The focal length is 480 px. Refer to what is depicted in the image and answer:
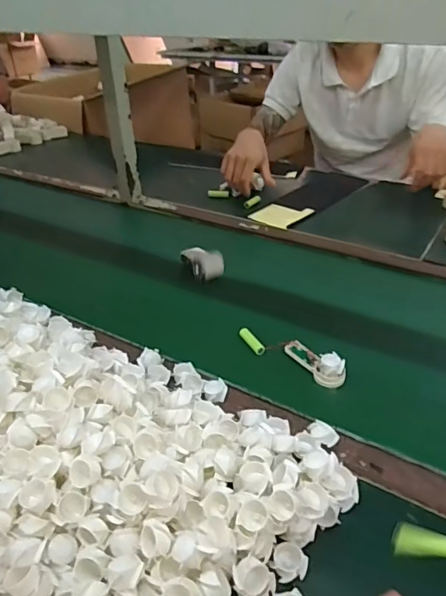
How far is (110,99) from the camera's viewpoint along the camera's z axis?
1.014m

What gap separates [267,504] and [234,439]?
3.61 inches

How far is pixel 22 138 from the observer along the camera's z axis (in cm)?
163.6

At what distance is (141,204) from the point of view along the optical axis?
1150mm

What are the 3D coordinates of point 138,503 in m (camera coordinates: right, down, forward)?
(-0.073, 0.177, 0.412)

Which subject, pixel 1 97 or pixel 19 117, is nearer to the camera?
pixel 19 117

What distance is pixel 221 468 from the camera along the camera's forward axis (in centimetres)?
45.3

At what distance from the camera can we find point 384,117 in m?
1.246

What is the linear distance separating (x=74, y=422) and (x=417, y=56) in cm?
116.9

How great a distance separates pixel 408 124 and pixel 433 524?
1.069 m

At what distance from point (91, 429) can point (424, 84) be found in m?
1.144

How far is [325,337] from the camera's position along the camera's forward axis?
1153 mm

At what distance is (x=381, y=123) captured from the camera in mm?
1255

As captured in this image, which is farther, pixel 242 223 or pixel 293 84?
pixel 293 84

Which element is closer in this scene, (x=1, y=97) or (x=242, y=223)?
(x=242, y=223)

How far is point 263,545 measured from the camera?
407mm

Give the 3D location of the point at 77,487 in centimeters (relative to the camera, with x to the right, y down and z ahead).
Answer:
(-13.1, 17.0, 42.9)

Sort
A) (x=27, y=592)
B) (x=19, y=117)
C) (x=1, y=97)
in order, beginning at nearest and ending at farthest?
(x=27, y=592), (x=19, y=117), (x=1, y=97)

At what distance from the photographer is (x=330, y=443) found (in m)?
0.517

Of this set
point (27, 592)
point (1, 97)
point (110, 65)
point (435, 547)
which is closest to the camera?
point (27, 592)

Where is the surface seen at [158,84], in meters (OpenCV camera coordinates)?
(-0.252, -0.828, 1.859)

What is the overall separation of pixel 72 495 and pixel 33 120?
170.7cm

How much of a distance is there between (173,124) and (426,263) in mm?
1390
